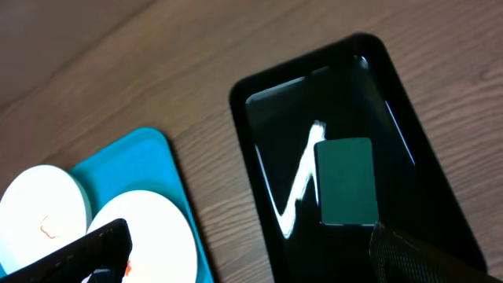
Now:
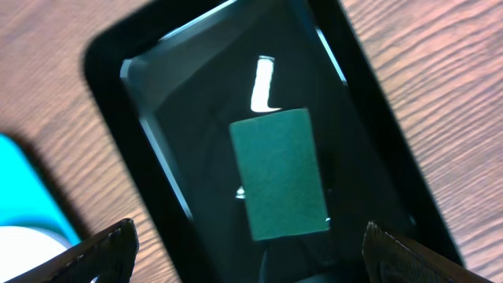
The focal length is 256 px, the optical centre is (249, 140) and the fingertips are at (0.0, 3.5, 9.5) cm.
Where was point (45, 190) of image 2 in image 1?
[177, 174]
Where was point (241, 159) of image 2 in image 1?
[322, 166]
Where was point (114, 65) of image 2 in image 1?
[244, 96]
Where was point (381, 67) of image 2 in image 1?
[425, 122]
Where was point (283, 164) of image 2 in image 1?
[351, 172]
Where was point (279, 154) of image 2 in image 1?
[349, 165]
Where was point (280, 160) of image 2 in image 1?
[349, 169]
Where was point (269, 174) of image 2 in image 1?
[341, 177]
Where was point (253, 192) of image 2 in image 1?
[327, 189]
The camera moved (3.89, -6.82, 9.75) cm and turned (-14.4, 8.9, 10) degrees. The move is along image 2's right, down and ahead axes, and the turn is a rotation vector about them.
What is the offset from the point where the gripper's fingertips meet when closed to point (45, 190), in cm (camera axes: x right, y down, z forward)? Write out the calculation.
Match in image 1: (177, 174)
Lens distortion: small
With the camera's turn undone = (177, 174) rotated by (14.4, -8.9, -10) degrees = (134, 126)
Disparity in x = 134 - 45 = 89 px
Pixels from centre = 134 - 249 = -115 px
Depth = (focal length × move right - pixels from centre × move ahead) / disparity = (256 × 3.89 - (-115) × 9.75) / 89 = (995.84 - (-1121.25)) / 89 = 2117.09 / 89 = 23.8 cm
Right of the camera ≈ -19.2 cm
Down from the camera ≈ 4.7 cm
From the fingertips = (right, down, depth) - fingertips = (-19.2, 4.7, 23.8) - (0.0, 3.5, 9.5) = (-19.2, 1.2, 14.3) cm
If I closed now, would that point be between the fingertips? no
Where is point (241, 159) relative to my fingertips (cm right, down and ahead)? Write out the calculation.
Match in image 1: (322, 166)
Lens distortion: small
With the camera's turn undone = (322, 166) rotated by (14.4, -8.9, -10) degrees = (279, 92)
Disparity in y = 92 - 159 = -67 px
Pixels from centre = 92 - 140 = -48 px
Depth = (focal length × move down - pixels from centre × move ahead) / disparity = (256 × (-6.82) - (-48) × 9.75) / (-67) = (-1745.92 - (-468)) / (-67) = -1277.92 / (-67) = 19.1 cm
Right of the camera = (x - centre x) × depth / focal length = (241 - 249) × 19.1 / 256 = -0.6 cm
Down from the camera = (y - centre y) × depth / focal length = (159 - 140) × 19.1 / 256 = 1.4 cm
From the fingertips = (right, down, depth) - fingertips = (-0.6, 1.4, 19.1) - (0.0, 3.5, 9.5) = (-0.6, -2.1, 9.6) cm
If I closed now, would that point be between the fingertips? no
